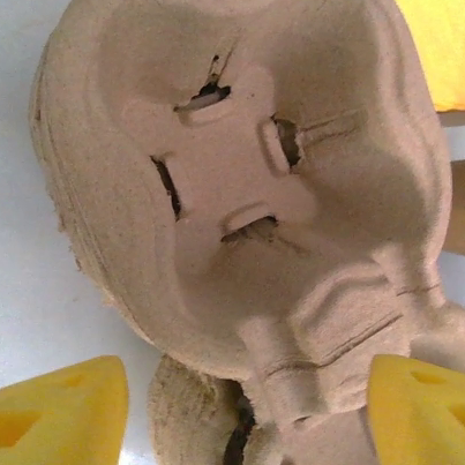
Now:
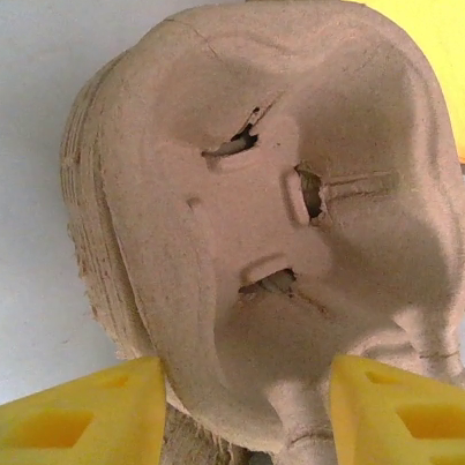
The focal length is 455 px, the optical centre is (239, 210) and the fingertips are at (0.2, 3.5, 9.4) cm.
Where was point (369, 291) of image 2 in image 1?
[350, 231]
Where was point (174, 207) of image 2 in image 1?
[125, 151]
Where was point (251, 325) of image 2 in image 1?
[230, 269]
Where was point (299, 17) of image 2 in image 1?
out of view
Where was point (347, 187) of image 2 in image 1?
[321, 130]
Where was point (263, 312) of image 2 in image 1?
[243, 257]
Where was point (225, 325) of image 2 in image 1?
[207, 272]
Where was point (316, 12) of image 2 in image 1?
out of view
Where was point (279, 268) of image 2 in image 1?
[261, 215]
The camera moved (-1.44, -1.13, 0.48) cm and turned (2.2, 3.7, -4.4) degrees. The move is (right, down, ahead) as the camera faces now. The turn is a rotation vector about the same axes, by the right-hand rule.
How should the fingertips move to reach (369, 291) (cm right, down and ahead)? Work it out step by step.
Match in image 1: (350, 231)
Lens distortion: small
Without the rotation = (350, 231) rotated by (-2.2, -3.7, 4.4) degrees = (317, 255)
Disparity in x = 317 - 369 = -52 px
Pixels from centre = 317 - 239 = 78 px
Depth = (focal length * move right - pixels from centre * move ahead) / disparity = (455 * (-1.44) - 78 * 0.48) / (-52) = (-655.2 - 37.44) / (-52) = -692.64 / (-52) = 13.3 cm
Right of the camera = (x - centre x) * depth / focal length = (369 - 239) * 13.3 / 455 = 3.8 cm
Down from the camera = (y - centre y) * depth / focal length = (291 - 210) * 13.3 / 455 = 2.4 cm
Offset = (right, down, depth) - fingertips = (3.8, 2.4, 13.3) - (0.2, 3.5, 9.4) = (3.6, -1.1, 3.9) cm
Is that point where the fingertips would close? no
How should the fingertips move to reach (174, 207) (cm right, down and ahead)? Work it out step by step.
Match in image 1: (125, 151)
Lens distortion: small
Without the rotation = (125, 151) rotated by (-2.2, -3.7, 4.4) degrees = (98, 158)
Disparity in x = 98 - 174 = -76 px
Pixels from centre = 98 - 239 = -141 px
Depth = (focal length * move right - pixels from centre * move ahead) / disparity = (455 * (-1.44) - (-141) * 0.48) / (-76) = (-655.2 - (-67.68)) / (-76) = -587.52 / (-76) = 7.7 cm
Right of the camera = (x - centre x) * depth / focal length = (174 - 239) * 7.7 / 455 = -1.1 cm
Down from the camera = (y - centre y) * depth / focal length = (207 - 210) * 7.7 / 455 = -0.1 cm
Offset = (right, down, depth) - fingertips = (-1.1, -0.1, 7.7) - (0.2, 3.5, 9.4) = (-1.3, -3.6, -1.7) cm
Is that point where the fingertips would close? no
